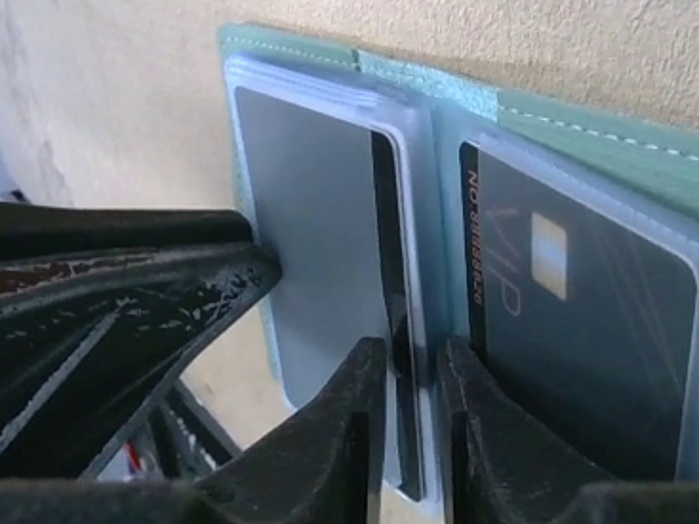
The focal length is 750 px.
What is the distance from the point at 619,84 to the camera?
0.097 meters

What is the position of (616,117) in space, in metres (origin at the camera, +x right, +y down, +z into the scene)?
(0.036, -0.020, 0.099)

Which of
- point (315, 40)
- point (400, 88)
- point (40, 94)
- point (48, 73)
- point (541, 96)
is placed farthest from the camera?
point (40, 94)

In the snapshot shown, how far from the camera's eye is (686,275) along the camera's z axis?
84 mm

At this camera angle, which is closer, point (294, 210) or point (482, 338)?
point (482, 338)

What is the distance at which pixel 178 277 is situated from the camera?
164 mm

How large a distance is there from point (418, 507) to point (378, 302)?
0.247 feet

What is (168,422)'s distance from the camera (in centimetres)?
41.5

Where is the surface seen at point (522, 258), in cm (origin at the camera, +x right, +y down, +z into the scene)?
(2.6, -0.1, 11.1)

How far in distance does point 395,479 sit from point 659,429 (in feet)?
0.258

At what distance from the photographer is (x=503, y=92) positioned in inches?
4.54

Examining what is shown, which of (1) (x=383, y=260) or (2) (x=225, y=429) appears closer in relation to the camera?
(1) (x=383, y=260)

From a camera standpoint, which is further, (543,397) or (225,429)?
(225,429)

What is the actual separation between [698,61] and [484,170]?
0.118 feet

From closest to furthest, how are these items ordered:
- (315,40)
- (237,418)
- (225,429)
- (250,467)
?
1. (250,467)
2. (315,40)
3. (237,418)
4. (225,429)

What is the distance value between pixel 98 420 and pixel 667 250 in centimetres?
13.2

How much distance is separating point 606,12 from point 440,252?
52 millimetres

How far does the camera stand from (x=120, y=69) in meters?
0.288

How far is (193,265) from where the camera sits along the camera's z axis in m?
0.165

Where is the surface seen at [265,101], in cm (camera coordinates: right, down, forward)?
(-1.7, -3.3, 15.6)

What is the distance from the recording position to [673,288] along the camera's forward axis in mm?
87

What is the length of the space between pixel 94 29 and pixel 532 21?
0.235 metres

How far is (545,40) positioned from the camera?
0.106 meters
